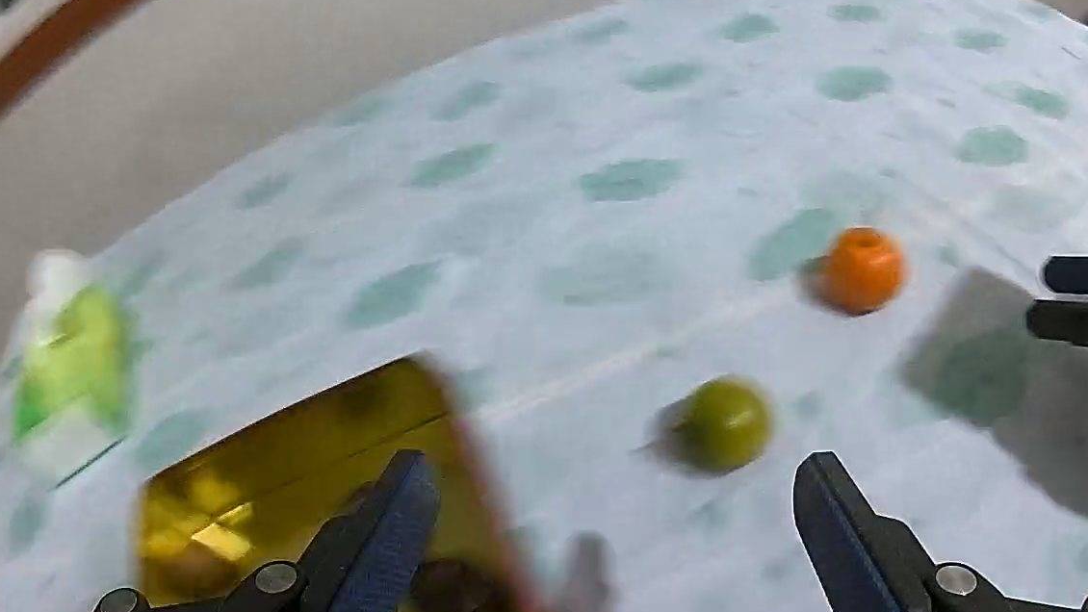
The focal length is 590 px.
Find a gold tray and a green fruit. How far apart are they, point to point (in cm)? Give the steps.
Gold tray: at (274, 476), depth ~ 24.5 cm
Green fruit: at (724, 423), depth ~ 21.8 cm
Gap in the image plane ~ 21.0 cm
Depth gap = 24.5 - 21.8 = 2.7 cm
Distance = sqrt(gap in the image plane**2 + depth gap**2) = sqrt(21.0**2 + 2.7**2) = 21.2 cm
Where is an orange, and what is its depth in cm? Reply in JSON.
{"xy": [862, 269], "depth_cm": 25.9}
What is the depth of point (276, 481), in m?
0.247
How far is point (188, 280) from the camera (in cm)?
39.8
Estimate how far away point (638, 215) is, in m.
0.348
